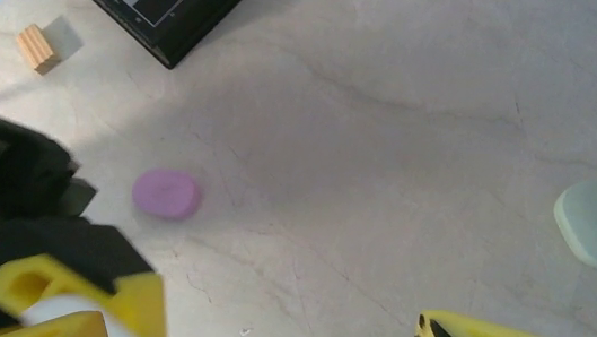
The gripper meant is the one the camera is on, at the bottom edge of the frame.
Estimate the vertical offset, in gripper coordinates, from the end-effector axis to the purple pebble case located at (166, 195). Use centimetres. 11.8 down
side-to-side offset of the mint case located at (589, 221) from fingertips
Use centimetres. 22.2 right
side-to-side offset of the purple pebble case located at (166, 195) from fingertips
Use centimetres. 7.7 left
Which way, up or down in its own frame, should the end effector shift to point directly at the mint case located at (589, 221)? down
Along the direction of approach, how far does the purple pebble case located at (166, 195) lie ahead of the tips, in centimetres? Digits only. 26.3
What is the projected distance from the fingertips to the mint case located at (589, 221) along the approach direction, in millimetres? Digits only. 181
